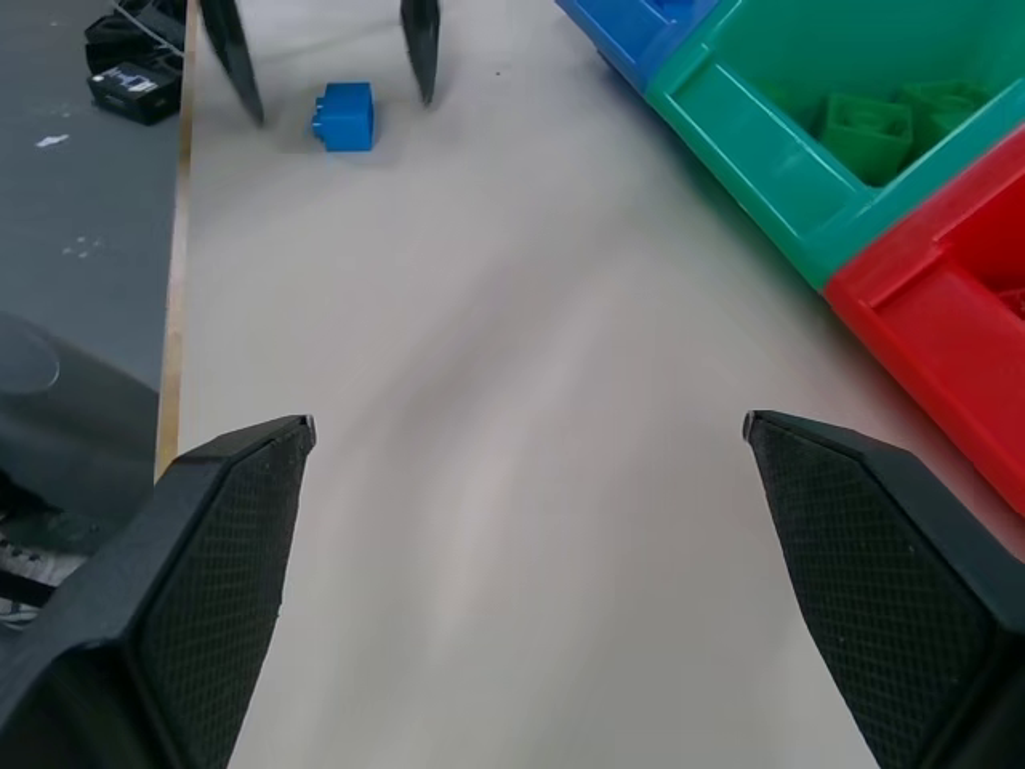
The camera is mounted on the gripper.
the blue block @ (343,119), width

2.4 centimetres.

What's the range from the camera to the green block @ (867,135)?
A) 34.7 centimetres
B) 24.1 centimetres

B

The green block @ (867,135) to the blue block @ (343,119), how far?
A) 4.5 centimetres
B) 2.1 centimetres
C) 9.6 centimetres
D) 20.5 centimetres

D

